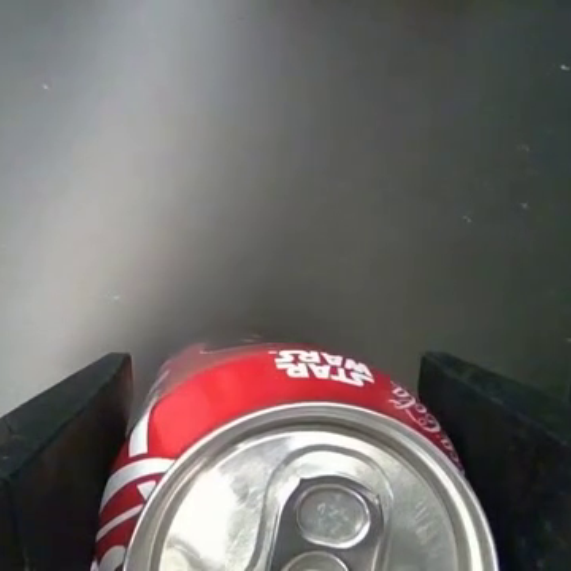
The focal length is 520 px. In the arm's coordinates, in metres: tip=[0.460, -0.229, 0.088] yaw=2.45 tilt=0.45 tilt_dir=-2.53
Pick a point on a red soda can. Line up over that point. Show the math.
Red soda can: pixel (291, 460)
Going straight down, the gripper lands at: (277, 379)
Error right in the image: about -0.005 m (as if seen from straight overhead; perspective puts the point's pixel right of the landing spot)
Error up in the image: about -0.008 m
Image right, in the arm's axes = (cos(yaw), sin(yaw)) = (cos(2.45), sin(2.45)) = (-0.770, 0.638)
Image up, in the arm's axes = (-sin(yaw), cos(yaw)) = (-0.638, -0.770)
Move = error right * image right + error up * image up = -0.005 * (-0.770, 0.638) + (-0.008) * (-0.638, -0.770) = (0.009, 0.003) m
Goal = tip + move = (0.460, -0.229) + (0.009, 0.003) = (0.469, -0.226) m
Distance to move = sqrt(0.009^2 + 0.003^2) = 0.009 m
Lined up before moving (within 0.02 m)? 0.009 < 0.02, so yes
